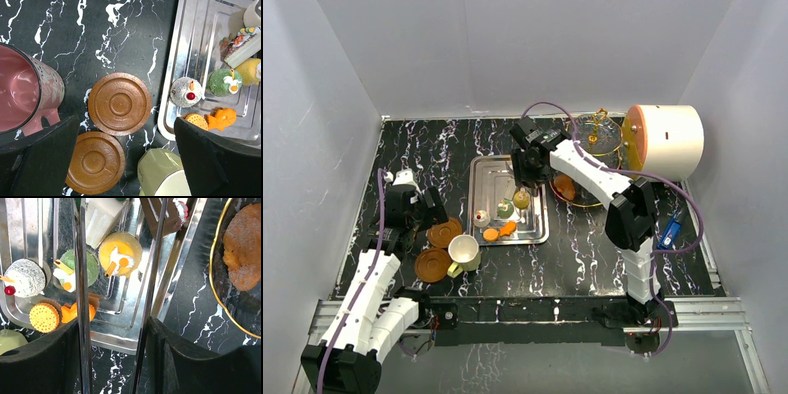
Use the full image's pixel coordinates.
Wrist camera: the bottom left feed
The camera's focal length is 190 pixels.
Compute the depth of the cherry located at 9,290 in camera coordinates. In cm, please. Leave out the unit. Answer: 24.4
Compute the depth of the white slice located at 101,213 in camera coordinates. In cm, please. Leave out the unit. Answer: 18.6
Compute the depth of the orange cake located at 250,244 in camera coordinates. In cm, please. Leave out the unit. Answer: 20.0
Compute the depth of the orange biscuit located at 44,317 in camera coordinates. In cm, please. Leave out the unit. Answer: 28.8
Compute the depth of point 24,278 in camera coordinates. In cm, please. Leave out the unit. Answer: 24.5
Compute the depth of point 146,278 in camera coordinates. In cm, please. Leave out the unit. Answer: 25.9
